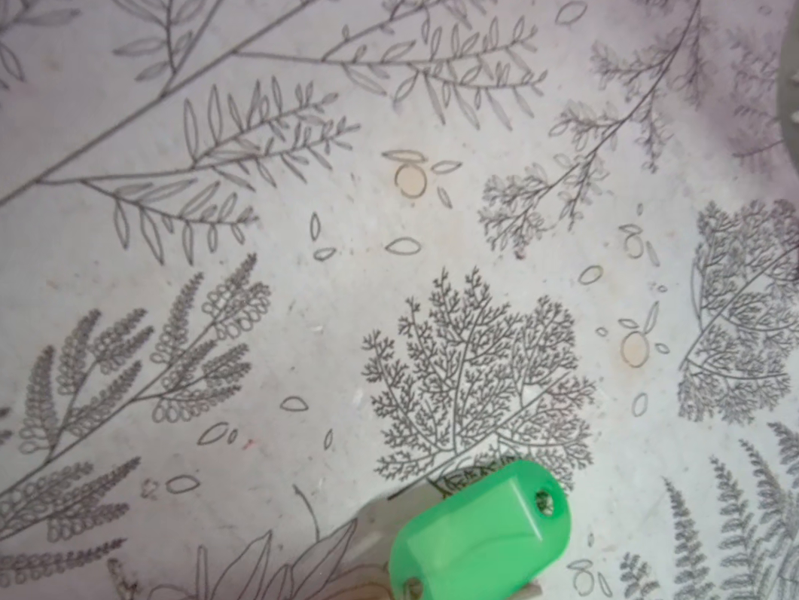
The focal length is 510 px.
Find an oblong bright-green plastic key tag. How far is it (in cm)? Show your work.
Position in the image: (478, 546)
Endpoints: (421, 585), (562, 490)
Apparent size = √((562 - 421)² + (585 - 490)²) = 170 px
Physical size ≈ 3.7 cm
Depth = focal length × physical size / apparent size = 510 × 3.7 / 170 = 11.1 cm
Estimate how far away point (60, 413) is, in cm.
8.9
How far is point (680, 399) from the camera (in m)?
0.140
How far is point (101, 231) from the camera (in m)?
0.092
